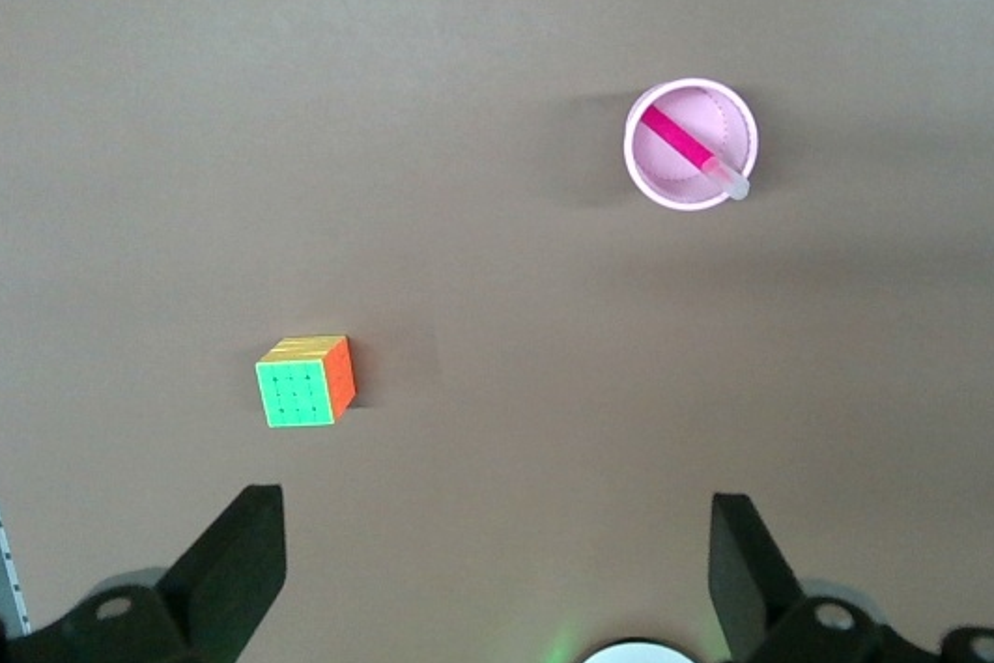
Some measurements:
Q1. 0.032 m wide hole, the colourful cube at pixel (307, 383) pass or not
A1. no

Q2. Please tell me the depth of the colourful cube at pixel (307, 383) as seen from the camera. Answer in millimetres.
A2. 611 mm

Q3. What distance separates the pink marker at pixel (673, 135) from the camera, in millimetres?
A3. 539 mm

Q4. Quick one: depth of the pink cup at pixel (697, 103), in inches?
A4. 22.8 in

